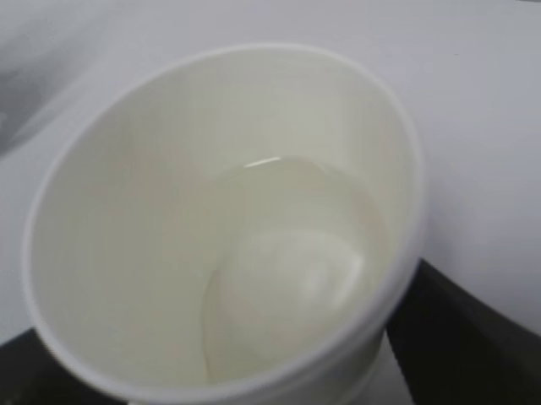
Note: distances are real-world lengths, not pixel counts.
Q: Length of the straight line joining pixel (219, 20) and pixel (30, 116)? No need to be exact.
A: about 14 cm
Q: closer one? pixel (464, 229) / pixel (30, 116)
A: pixel (464, 229)
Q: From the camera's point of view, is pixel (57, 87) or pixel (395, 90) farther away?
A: pixel (57, 87)
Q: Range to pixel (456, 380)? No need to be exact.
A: about 8 cm
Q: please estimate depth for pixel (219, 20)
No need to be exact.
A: about 29 cm
